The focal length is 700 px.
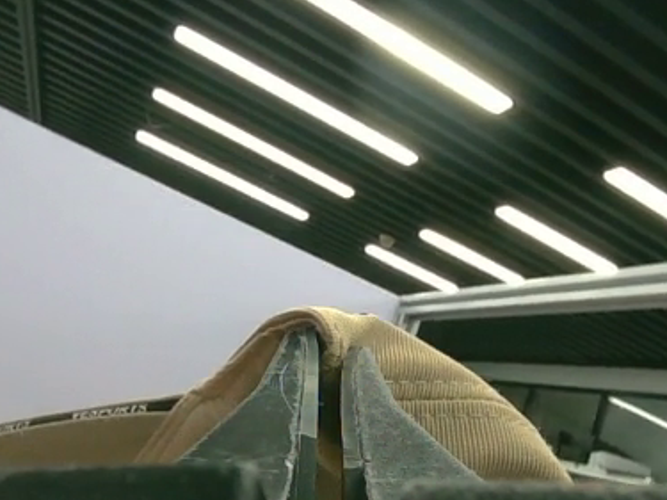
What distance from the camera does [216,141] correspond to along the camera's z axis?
11.685ft

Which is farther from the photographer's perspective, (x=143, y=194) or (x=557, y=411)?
(x=557, y=411)

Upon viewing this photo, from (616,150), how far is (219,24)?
1483mm

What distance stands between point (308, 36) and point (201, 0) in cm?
39.8

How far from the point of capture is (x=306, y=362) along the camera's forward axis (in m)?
0.13

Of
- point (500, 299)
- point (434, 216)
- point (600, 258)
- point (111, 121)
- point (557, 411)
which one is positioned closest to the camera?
point (500, 299)

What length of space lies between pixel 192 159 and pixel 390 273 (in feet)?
4.58

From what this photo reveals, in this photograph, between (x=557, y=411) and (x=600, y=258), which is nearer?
(x=600, y=258)

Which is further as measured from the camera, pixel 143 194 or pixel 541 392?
pixel 541 392

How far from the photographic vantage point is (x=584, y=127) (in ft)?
7.72

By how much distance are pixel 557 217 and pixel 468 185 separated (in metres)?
0.41

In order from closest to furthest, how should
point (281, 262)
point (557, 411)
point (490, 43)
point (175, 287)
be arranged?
point (175, 287) → point (281, 262) → point (490, 43) → point (557, 411)

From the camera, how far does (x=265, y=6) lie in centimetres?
234.2

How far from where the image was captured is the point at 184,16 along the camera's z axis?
2.59 meters

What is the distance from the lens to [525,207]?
3057 mm

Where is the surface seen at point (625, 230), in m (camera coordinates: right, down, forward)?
(1.233, -0.082, 2.932)

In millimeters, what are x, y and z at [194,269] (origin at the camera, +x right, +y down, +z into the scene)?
(-179, 26, 897)

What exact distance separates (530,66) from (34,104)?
282.0 centimetres

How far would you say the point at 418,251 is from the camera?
4.05 metres

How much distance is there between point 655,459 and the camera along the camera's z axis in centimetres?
427.8

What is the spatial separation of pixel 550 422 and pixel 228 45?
359.1 centimetres

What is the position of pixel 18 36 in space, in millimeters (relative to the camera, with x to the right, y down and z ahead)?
(-1430, -968, 3156)

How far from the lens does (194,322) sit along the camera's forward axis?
0.88m
